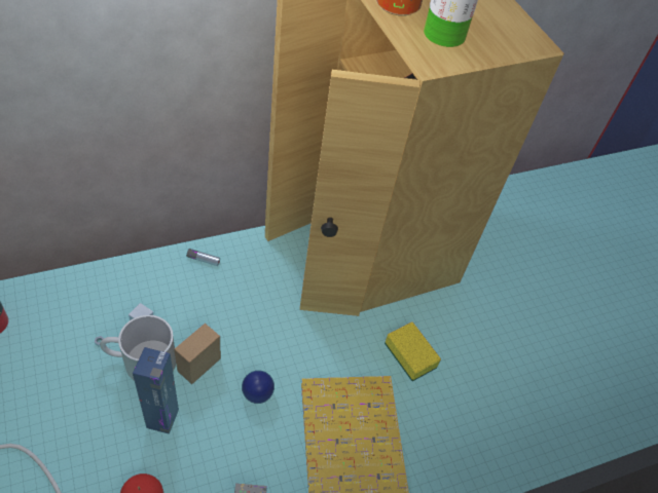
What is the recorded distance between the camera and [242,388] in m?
1.163

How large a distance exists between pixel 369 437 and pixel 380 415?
0.045 metres

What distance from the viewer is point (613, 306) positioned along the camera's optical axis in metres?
1.398

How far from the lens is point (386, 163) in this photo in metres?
0.989

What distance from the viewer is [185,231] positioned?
181.3cm

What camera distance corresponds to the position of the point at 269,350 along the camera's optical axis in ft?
4.104

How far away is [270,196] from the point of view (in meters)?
1.293

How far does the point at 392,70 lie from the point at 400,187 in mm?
208

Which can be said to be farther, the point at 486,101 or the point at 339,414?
the point at 339,414

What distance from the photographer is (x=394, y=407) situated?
1.188 m

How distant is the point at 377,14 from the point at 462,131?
0.206m

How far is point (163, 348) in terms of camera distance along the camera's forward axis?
1.226 m

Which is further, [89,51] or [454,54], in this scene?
[89,51]

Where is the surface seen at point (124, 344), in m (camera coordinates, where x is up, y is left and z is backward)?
(-0.169, 0.351, -1.176)

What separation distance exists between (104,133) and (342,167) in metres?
0.697

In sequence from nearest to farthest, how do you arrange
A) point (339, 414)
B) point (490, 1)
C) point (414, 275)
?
point (490, 1) → point (339, 414) → point (414, 275)

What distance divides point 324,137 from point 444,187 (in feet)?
0.808

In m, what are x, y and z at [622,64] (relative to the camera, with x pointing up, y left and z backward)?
(0.508, -0.817, -1.903)

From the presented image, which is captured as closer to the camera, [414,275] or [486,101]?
[486,101]

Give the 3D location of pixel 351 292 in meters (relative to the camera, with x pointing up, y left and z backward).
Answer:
(-0.084, -0.040, -1.251)

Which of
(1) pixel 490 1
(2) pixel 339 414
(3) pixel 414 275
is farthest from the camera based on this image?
(3) pixel 414 275

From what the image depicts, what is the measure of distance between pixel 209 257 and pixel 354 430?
44.4cm

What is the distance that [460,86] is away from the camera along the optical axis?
921mm
